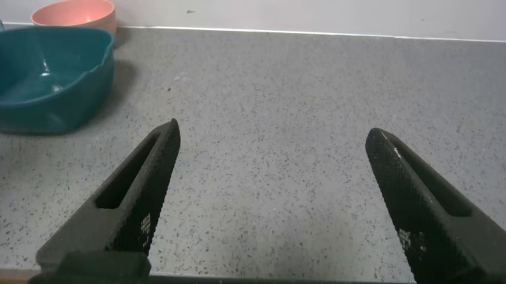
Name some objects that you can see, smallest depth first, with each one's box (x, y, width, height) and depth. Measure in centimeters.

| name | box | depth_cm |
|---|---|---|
| teal plastic bowl | [0, 27, 114, 106] | 45.2 |
| pink bowl | [32, 0, 84, 35] | 55.3 |

